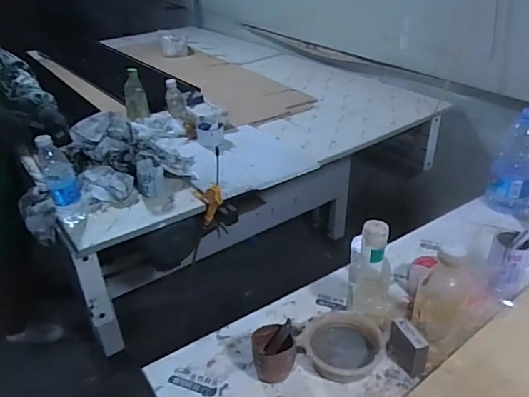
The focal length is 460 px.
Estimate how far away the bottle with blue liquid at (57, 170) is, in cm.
101.4
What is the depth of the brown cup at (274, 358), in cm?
72.5
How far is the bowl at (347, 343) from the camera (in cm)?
75.0
